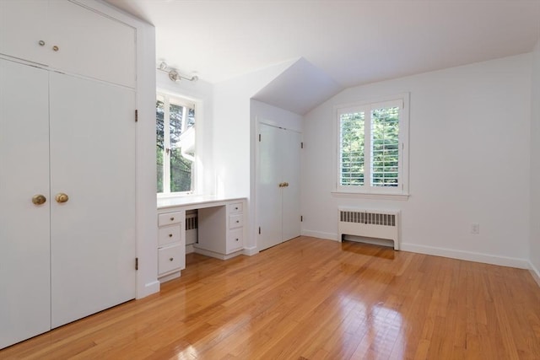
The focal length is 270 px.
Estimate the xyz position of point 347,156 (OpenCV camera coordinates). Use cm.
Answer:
(123, -38, 430)

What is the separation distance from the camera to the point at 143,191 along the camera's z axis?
241 cm

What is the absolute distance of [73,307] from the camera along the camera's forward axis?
6.49 feet

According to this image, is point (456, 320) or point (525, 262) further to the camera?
point (525, 262)

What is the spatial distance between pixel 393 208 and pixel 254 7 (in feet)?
10.4

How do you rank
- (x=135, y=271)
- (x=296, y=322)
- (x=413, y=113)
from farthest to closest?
(x=413, y=113) → (x=135, y=271) → (x=296, y=322)

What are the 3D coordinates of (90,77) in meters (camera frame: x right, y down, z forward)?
(-1.38, -0.79, 2.07)

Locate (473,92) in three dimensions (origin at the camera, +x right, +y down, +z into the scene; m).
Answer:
(2.56, -1.10, 3.38)

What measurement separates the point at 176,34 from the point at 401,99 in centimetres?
305

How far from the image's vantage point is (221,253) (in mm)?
3451

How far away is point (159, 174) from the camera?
3.51m

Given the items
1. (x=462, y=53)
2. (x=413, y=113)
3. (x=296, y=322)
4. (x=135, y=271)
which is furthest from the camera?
(x=413, y=113)

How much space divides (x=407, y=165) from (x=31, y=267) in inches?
163

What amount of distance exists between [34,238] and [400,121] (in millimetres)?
4186

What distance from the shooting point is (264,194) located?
12.8 feet

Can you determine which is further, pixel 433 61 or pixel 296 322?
pixel 433 61

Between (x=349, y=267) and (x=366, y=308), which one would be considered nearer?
(x=366, y=308)

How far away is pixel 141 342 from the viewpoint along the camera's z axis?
5.72 ft

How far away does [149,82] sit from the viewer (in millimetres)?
2438

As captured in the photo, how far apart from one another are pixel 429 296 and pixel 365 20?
255 centimetres

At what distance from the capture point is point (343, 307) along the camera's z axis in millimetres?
2227

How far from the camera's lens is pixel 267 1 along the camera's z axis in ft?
7.08

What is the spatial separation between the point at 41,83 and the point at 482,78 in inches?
176
